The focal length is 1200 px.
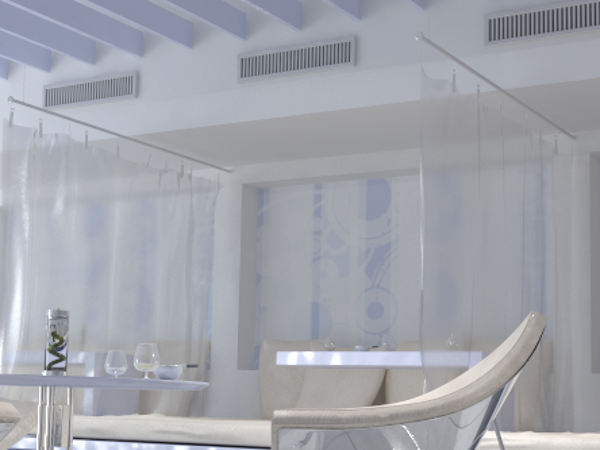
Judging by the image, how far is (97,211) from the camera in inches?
255

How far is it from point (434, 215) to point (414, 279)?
234 cm

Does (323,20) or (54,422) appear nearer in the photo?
(54,422)

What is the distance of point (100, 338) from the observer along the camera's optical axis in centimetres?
639

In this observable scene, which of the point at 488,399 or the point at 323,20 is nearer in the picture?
the point at 488,399

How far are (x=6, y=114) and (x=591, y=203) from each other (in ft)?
11.6

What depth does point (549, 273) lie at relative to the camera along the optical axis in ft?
20.0

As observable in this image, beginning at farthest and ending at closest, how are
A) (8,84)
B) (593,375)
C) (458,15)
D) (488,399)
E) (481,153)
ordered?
(8,84) > (593,375) > (458,15) > (481,153) > (488,399)

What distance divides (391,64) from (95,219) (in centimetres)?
179

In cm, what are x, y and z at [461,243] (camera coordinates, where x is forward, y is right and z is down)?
(515, 68, 8)

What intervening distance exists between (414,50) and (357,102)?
1.26 ft

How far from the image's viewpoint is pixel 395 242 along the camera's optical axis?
7.26 meters

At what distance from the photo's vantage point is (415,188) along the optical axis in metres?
7.25

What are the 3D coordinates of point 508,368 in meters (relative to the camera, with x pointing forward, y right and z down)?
(3.06, 0.53, 0.36)

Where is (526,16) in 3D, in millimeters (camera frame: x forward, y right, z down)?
(5862, 1080, -996)

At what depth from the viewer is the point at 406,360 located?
219 inches

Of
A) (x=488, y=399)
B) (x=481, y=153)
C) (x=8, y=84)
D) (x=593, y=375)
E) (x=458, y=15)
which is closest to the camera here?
(x=488, y=399)

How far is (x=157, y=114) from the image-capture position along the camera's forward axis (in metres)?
6.78

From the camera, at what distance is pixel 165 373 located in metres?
3.14

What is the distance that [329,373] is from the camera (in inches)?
273

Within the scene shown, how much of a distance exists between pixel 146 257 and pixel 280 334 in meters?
1.17

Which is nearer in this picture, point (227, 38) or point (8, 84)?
point (227, 38)

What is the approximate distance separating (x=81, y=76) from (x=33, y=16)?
59cm
